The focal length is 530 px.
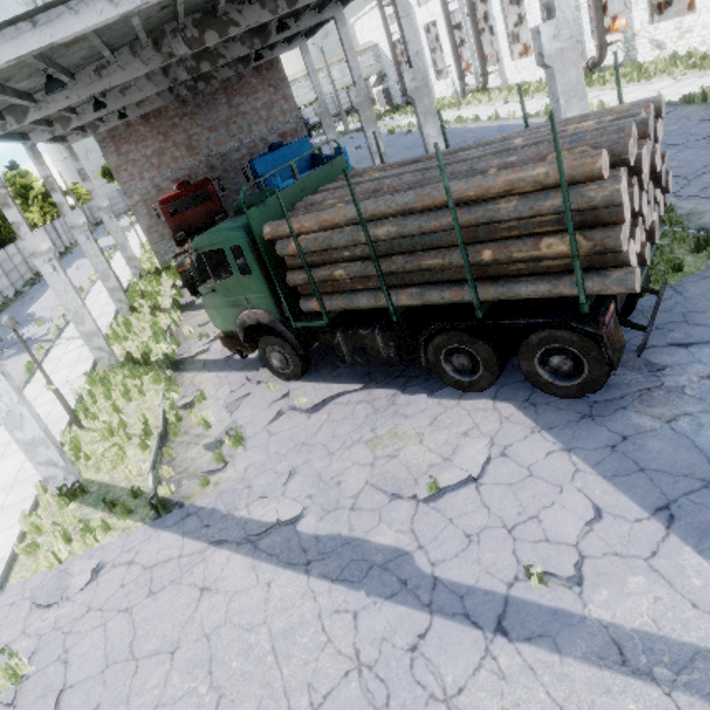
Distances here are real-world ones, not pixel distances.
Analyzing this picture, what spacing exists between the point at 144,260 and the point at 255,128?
10.6 metres

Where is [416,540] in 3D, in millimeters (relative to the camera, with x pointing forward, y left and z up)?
(7011, -756, -2410)

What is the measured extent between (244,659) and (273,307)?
21.3ft

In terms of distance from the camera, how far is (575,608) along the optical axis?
18.6 feet

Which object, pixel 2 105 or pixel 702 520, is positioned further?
pixel 2 105

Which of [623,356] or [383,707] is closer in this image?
[383,707]

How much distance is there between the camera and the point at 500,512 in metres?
7.01

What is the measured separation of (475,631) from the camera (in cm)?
574

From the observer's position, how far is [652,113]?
26.2ft

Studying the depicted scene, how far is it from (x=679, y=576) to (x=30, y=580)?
31.3ft

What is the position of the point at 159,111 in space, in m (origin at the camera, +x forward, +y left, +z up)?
(26.72, 10.30, 12.72)

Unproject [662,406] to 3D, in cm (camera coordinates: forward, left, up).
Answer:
(779, -417, -71)

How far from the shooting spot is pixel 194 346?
1624 centimetres

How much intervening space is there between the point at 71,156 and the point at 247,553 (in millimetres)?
25564

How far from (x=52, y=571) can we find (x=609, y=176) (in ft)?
34.1

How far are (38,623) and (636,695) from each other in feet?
26.1

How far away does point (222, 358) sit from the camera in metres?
14.6

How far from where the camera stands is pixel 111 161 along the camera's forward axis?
26.8m

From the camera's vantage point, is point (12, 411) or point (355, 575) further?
point (12, 411)

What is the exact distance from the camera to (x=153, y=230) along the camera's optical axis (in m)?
28.7

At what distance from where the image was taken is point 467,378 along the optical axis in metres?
9.32

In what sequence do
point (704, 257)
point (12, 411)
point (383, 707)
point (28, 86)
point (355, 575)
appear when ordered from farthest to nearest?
point (28, 86)
point (704, 257)
point (12, 411)
point (355, 575)
point (383, 707)

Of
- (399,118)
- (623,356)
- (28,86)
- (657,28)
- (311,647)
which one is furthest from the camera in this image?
(399,118)
